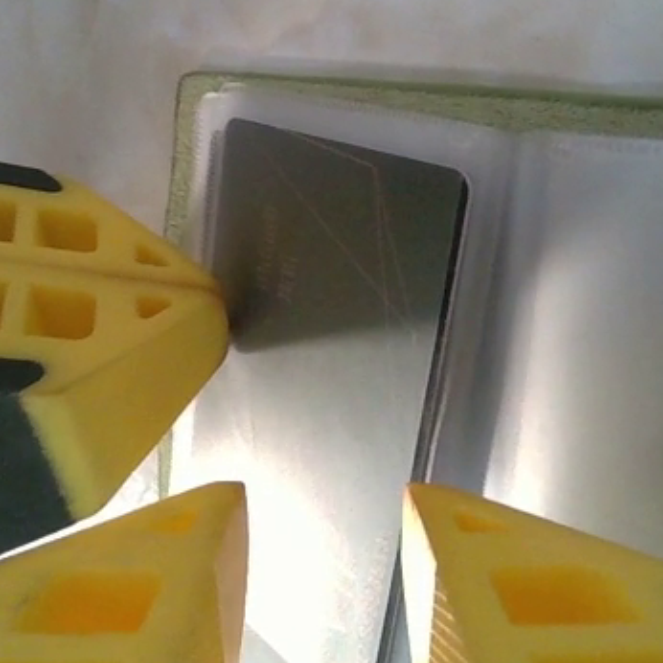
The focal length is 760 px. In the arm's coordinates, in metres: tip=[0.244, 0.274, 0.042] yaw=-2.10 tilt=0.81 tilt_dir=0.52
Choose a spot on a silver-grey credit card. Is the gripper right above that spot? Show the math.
Silver-grey credit card: pixel (332, 246)
Going straight down, the gripper lands at: (458, 454)
Offset right in the picture ≈ -0.024 m
Offset up in the picture ≈ 0.031 m
Picture right, in the arm's axes = (cos(yaw), sin(yaw)) = (cos(-2.10), sin(-2.10)) = (-0.505, -0.863)
Picture up, in the arm's axes = (-sin(yaw), cos(yaw)) = (0.863, -0.505)
Move = offset right · picture right + offset up · picture up = -0.024 · (-0.505, -0.863) + 0.031 · (0.863, -0.505) = (0.039, 0.005) m
New position = tip + move = (0.244, 0.274) + (0.039, 0.005) = (0.283, 0.279) m
Length of the move = √(0.039² + 0.005²) = 0.039 m
Lined up (within 0.02 m)? 0.039 ≥ 0.02, so no
